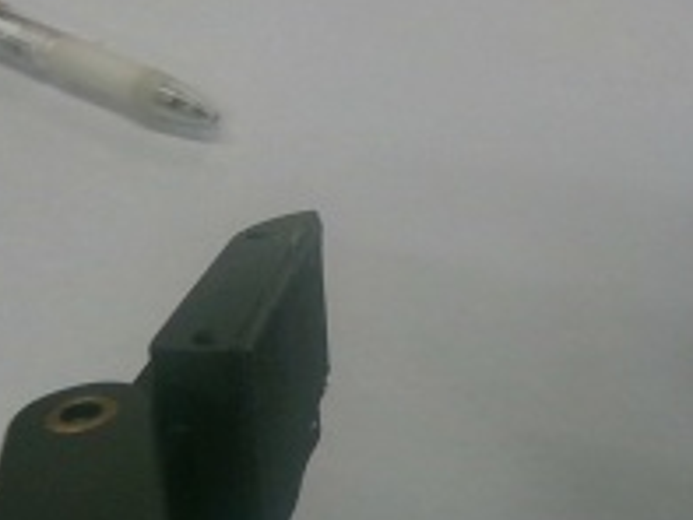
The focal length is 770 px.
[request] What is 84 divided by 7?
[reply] 12
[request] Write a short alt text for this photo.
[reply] A dark gripper part and the end of a clear pen with a pale grip over a plain, pale surface.
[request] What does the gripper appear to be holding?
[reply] Nothing that can be seen
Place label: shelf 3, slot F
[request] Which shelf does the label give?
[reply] Shelf 3
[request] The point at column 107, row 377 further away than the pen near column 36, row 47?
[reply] no
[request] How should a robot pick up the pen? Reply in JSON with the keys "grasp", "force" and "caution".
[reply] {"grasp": "close the jaws across the barrel", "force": "light", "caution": "it may roll, and part of it is out of view"}
